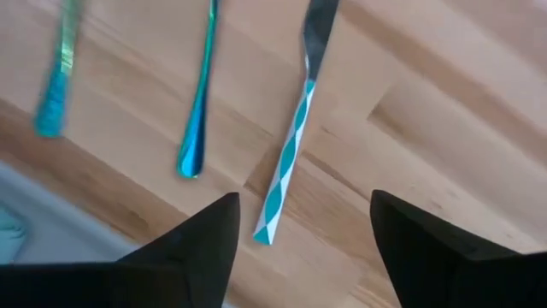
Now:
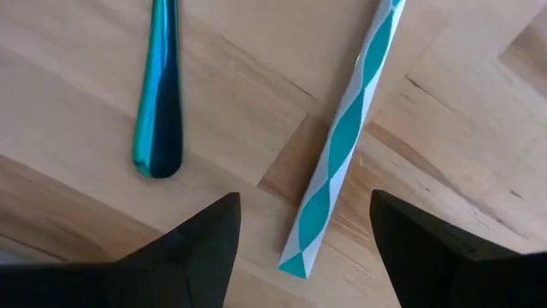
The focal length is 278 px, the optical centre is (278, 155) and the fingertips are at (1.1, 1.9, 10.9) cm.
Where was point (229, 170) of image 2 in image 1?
[227, 175]
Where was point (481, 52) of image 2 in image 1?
[357, 116]
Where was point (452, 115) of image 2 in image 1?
[348, 147]
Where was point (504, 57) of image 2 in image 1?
[370, 119]
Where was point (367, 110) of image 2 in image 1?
[301, 143]
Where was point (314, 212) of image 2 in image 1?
[273, 201]
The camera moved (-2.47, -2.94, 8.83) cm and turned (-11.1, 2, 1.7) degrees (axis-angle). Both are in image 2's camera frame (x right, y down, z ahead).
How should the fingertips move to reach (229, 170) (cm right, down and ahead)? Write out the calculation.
Match in image 1: (227, 175)
Lens distortion: small
Corrected for the turn = (227, 175) rotated by (11.1, -2, -1.7) degrees = (216, 123)
Shift in y = 123 − 170 = -47 px
Pixels from centre = 123 − 155 = -32 px
Depth = (focal length × move down − pixels from centre × move ahead) ÷ shift = (278 × (-2.94) − (-32) × 8.83) ÷ (-47) = (-817.32 − (-282.56)) ÷ (-47) = -534.76 ÷ (-47) = 11.4 cm
Right of the camera = (x − centre x) × depth ÷ focal length = (229 − 278) × 11.4 ÷ 278 = -2.0 cm
Down from the camera = (y − centre y) × depth ÷ focal length = (170 − 155) × 11.4 ÷ 278 = 0.6 cm
Offset = (right, down, depth) − fingertips = (-2.0, 0.6, 11.4) − (1.1, 1.9, 10.9) = (-3.1, -1.3, 0.5) cm
Would closing now pinch that exact spot? maybe
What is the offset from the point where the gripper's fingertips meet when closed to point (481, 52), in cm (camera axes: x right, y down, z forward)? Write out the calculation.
Match in image 1: (357, 116)
Lens distortion: small
Corrected for the turn = (357, 116) rotated by (11.1, -2, -1.7) degrees = (348, 57)
Shift in x = 348 − 481 = -133 px
Pixels from centre = 348 − 278 = 70 px
Depth = (focal length × move right − pixels from centre × move ahead) ÷ shift = (278 × (-2.47) − 70 × 8.83) ÷ (-133) = (-686.66 − 618.1) ÷ (-133) = -1304.76 ÷ (-133) = 9.8 cm
Right of the camera = (x − centre x) × depth ÷ focal length = (481 − 278) × 9.8 ÷ 278 = 7.2 cm
Down from the camera = (y − centre y) × depth ÷ focal length = (52 − 155) × 9.8 ÷ 278 = -3.6 cm
Offset = (right, down, depth) − fingertips = (7.2, -3.6, 9.8) − (1.1, 1.9, 10.9) = (6.1, -5.5, -1.1) cm
Would closing now pinch that exact spot? no
